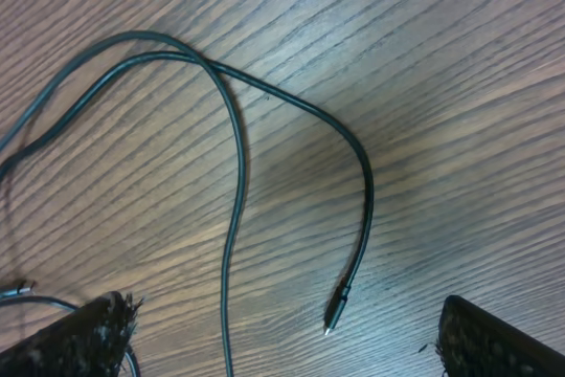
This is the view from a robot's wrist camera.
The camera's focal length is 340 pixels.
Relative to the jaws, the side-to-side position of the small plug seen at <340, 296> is 3.1 cm right.
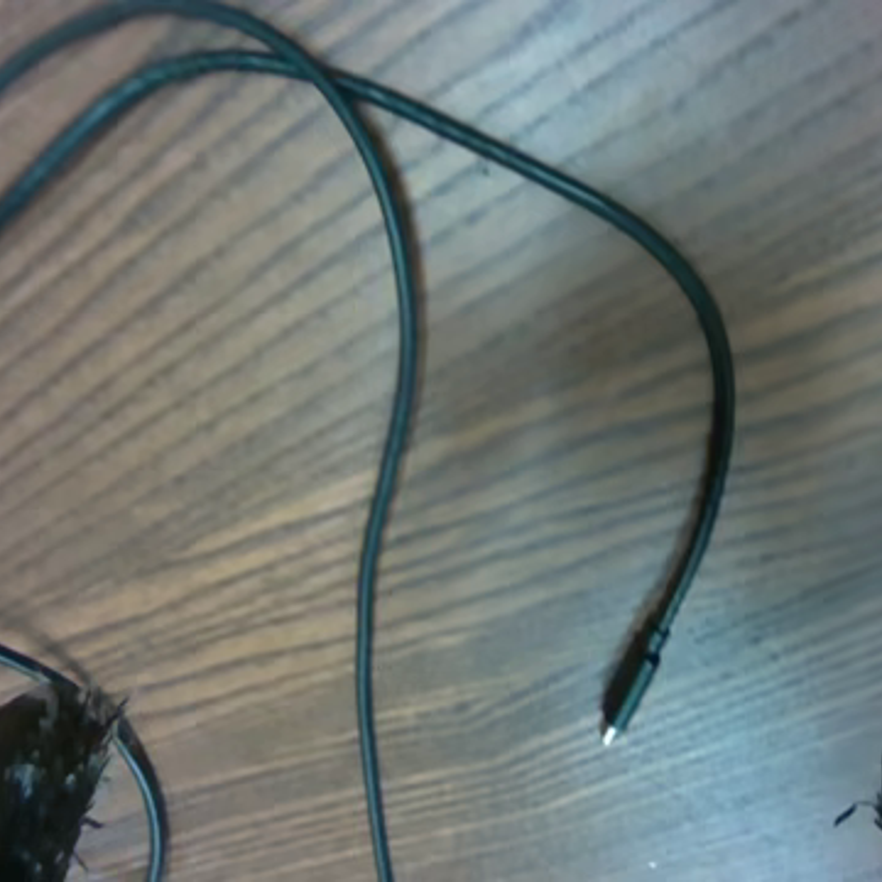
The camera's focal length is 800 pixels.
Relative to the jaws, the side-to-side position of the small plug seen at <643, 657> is 3.6 cm right.
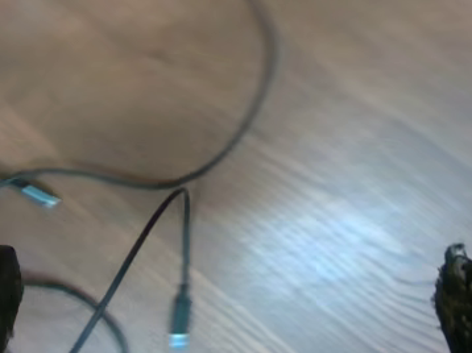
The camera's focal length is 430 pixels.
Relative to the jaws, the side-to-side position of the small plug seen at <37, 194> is 16.7 cm left.
